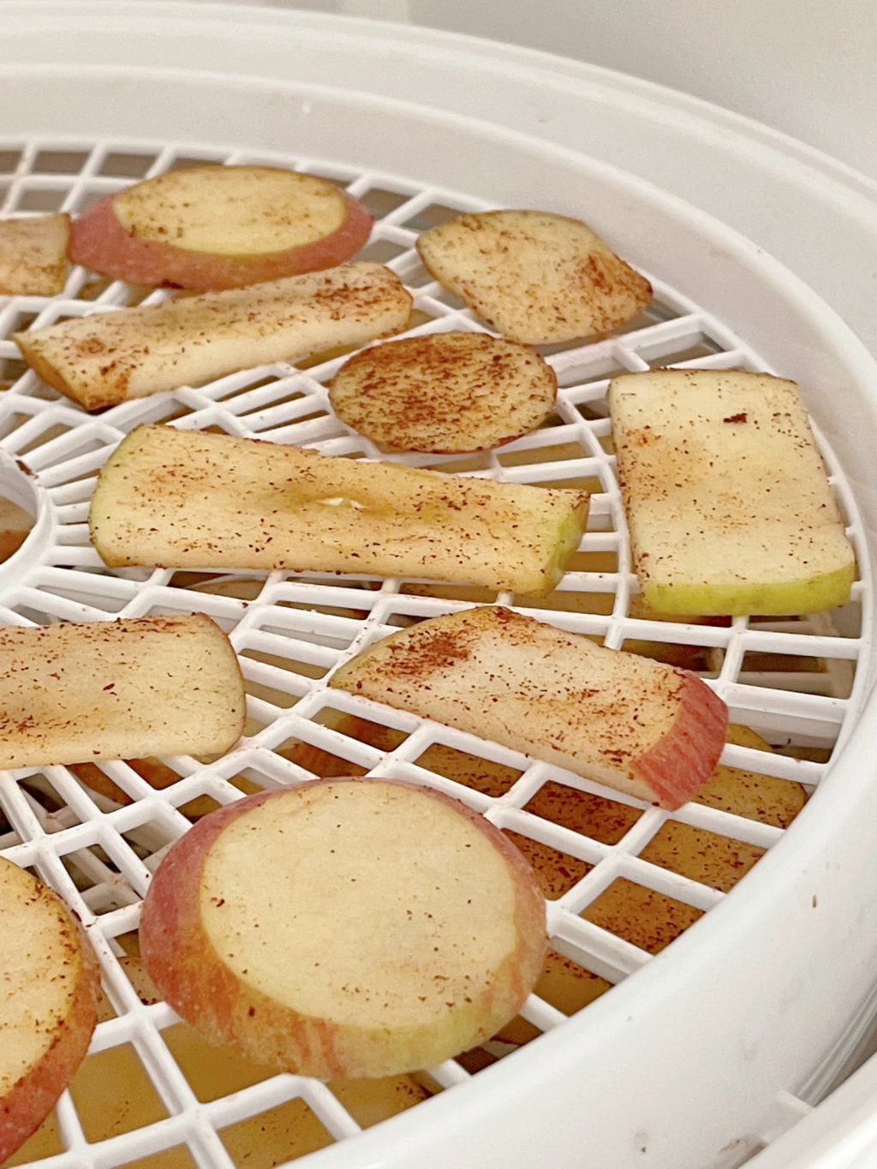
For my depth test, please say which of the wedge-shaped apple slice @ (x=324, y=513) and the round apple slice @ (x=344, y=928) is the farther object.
wedge-shaped apple slice
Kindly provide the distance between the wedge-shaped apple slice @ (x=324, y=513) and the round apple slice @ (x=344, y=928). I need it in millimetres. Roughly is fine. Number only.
89
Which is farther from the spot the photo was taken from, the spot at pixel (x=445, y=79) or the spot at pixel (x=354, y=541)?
spot at pixel (x=445, y=79)
